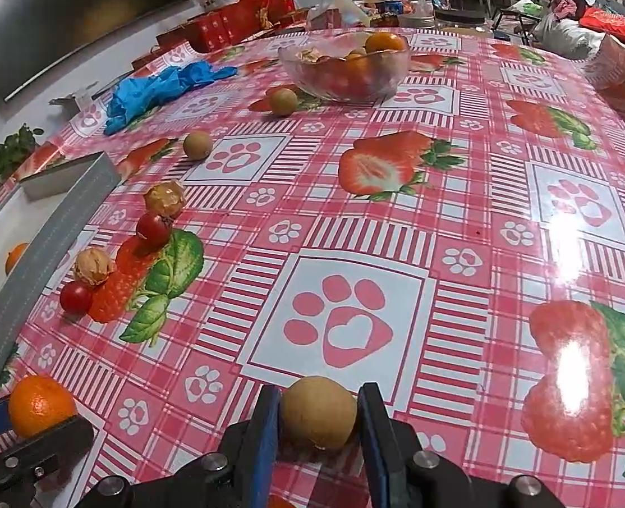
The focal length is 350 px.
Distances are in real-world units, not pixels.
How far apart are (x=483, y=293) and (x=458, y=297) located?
0.043 feet

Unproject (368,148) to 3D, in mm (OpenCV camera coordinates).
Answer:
(40, -77, 238)

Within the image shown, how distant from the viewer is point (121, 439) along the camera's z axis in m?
0.126

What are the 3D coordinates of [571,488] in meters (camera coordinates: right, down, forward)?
(0.098, 0.082, 0.078)

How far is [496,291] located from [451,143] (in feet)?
0.430

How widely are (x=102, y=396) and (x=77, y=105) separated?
79.59 inches

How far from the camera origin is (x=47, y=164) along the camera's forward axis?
39.7cm

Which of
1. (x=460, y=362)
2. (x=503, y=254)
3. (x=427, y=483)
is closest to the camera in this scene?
(x=427, y=483)

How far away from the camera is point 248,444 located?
0.258 feet

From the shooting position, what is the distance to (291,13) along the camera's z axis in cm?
232.3

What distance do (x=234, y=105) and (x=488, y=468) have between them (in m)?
0.381

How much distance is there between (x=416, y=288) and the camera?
0.498 ft

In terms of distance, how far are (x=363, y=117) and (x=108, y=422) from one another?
28.3 centimetres

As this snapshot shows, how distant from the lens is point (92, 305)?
0.190 m

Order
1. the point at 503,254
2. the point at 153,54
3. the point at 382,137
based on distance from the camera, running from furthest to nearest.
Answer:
1. the point at 153,54
2. the point at 382,137
3. the point at 503,254

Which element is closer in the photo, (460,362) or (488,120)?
(460,362)

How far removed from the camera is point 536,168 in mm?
199

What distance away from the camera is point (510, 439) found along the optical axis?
0.099m

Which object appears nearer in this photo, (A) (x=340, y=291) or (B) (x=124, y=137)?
(A) (x=340, y=291)

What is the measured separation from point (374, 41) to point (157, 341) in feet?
1.052

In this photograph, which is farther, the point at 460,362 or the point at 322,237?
the point at 322,237

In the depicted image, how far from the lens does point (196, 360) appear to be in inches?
5.85

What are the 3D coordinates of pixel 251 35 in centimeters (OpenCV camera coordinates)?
(-43.6, -161.8, 212.6)
